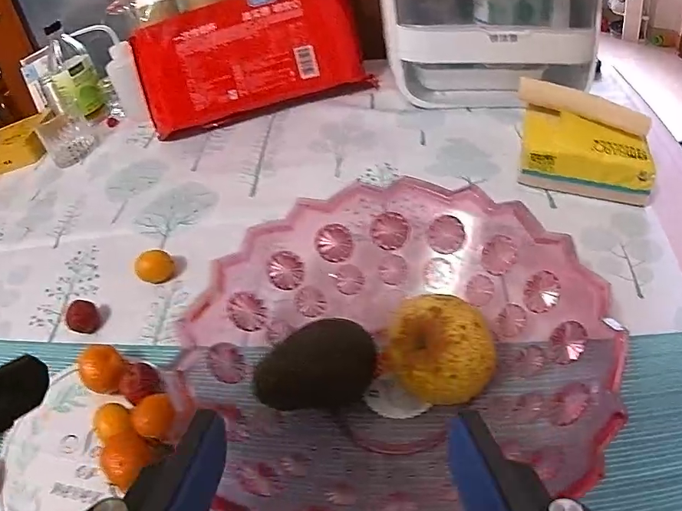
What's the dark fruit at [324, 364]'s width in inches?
2.9

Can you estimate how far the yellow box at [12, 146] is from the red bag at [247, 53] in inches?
17.9

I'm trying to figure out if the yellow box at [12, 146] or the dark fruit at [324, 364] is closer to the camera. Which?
dark fruit

